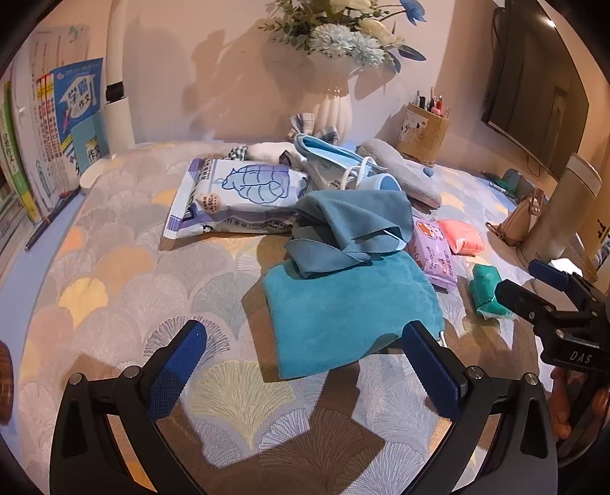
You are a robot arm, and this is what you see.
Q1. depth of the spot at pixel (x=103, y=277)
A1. 0.139 meters.

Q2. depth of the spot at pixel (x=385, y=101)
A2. 0.386 meters.

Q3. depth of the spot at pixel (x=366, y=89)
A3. 0.364 meters.

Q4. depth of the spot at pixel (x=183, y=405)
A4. 0.096 meters.

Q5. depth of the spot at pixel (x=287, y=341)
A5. 0.115 meters.

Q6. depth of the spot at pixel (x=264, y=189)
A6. 0.173 meters.

